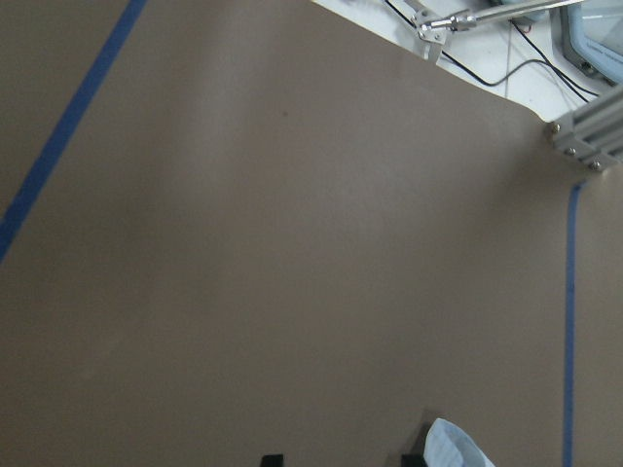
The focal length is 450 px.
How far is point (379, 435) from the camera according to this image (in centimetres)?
27.8

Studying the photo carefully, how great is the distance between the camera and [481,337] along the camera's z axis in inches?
13.05

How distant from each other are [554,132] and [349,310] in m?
0.28

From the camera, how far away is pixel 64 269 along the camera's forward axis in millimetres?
240

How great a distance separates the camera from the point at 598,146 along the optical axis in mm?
411

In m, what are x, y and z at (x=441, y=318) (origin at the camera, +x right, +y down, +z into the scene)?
(0.092, 0.059, 0.323)

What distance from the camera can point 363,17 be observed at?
1.745 feet

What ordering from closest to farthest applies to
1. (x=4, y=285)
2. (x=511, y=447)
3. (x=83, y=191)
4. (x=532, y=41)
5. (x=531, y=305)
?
(x=4, y=285) < (x=83, y=191) < (x=511, y=447) < (x=531, y=305) < (x=532, y=41)

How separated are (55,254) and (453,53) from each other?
0.52 meters

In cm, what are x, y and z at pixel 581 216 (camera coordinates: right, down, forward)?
(24.8, -1.8, 41.6)

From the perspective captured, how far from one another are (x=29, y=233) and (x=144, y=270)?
0.06 metres

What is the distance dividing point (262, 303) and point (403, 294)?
10.3 centimetres

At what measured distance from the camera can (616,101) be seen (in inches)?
14.65

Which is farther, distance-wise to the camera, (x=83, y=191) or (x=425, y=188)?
(x=425, y=188)

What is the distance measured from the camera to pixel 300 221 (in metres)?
0.30

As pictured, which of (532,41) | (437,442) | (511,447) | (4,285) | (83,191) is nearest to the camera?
(4,285)

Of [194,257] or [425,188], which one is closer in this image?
[194,257]

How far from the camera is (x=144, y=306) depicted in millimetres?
250

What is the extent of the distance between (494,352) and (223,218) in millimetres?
218

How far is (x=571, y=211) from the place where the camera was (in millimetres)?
414

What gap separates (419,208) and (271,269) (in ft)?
0.43

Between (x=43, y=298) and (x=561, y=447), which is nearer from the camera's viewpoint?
(x=43, y=298)

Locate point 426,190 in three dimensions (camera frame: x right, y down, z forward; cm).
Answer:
(9.0, -3.6, 35.4)
